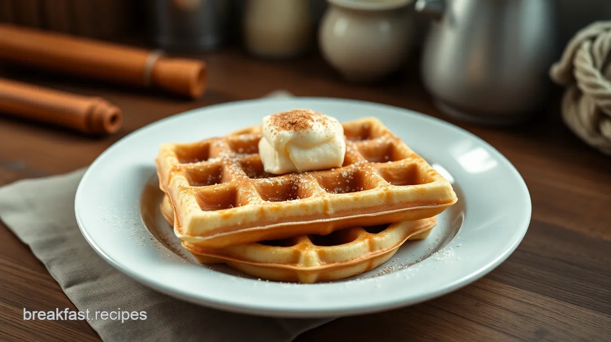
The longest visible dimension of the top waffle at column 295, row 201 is 6.2 inches.
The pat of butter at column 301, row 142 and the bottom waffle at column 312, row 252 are 2.8 inches apart.
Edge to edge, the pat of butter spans 1.9 inches.
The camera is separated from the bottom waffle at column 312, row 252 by 18.3 inches.
